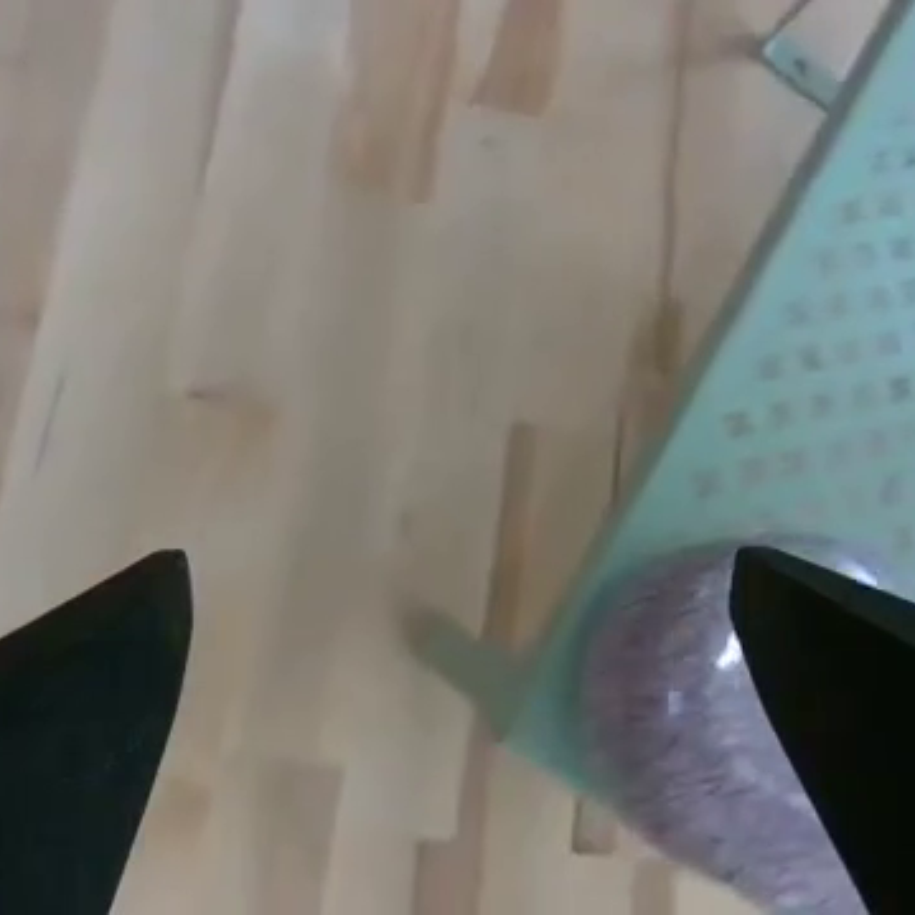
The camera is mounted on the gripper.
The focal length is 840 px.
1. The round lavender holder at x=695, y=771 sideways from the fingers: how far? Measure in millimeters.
Roughly 40 mm right.
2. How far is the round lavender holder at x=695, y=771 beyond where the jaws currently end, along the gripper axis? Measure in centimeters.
Around 2.1 cm forward.
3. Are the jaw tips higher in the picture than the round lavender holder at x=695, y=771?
Yes.
